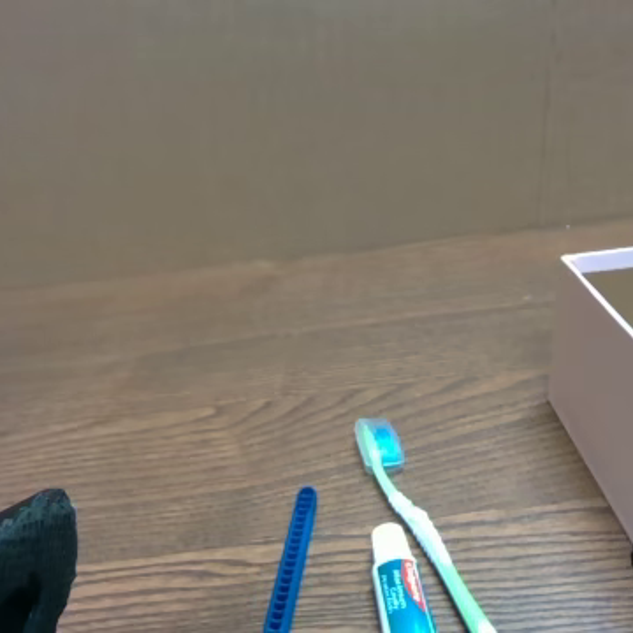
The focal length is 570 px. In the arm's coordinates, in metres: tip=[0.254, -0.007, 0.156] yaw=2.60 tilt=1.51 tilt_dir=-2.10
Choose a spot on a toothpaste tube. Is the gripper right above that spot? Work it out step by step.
Toothpaste tube: pixel (400, 595)
Spot straight below the gripper: below the picture
Offset right in the picture ≈ 0.005 m
Offset up in the picture ≈ 0.085 m
Picture right, in the arm's axes = (cos(yaw), sin(yaw)) = (cos(2.60), sin(2.60)) = (-0.857, 0.516)
Picture up, in the arm's axes = (-sin(yaw), cos(yaw)) = (-0.516, -0.857)
Move = offset right × picture right + offset up × picture up = 0.005 × (-0.857, 0.516) + 0.085 × (-0.516, -0.857) = (-0.048, -0.070) m
Target = tip + move = (0.254, -0.007) + (-0.048, -0.070) = (0.206, -0.077) m
Distance to move = √((-0.048)² + (-0.070)²) = 0.085 m
Lined up (within 0.02 m)? 0.085 ≥ 0.02, so no
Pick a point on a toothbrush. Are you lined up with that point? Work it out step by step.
Toothbrush: pixel (380, 447)
Spot straight below the gripper: below the picture
Offset right in the picture ≈ -0.001 m
Offset up in the picture ≈ 0.184 m
Picture right, in the arm's axes = (cos(yaw), sin(yaw)) = (cos(2.60), sin(2.60)) = (-0.857, 0.516)
Picture up, in the arm's axes = (-sin(yaw), cos(yaw)) = (-0.516, -0.857)
Move = offset right × picture right + offset up × picture up = -0.001 × (-0.857, 0.516) + 0.184 × (-0.516, -0.857) = (-0.094, -0.158) m
Target = tip + move = (0.254, -0.007) + (-0.094, -0.158) = (0.160, -0.165) m
Distance to move = √((-0.094)² + (-0.158)²) = 0.184 m
Lined up (within 0.02 m)? 0.184 ≥ 0.02, so no
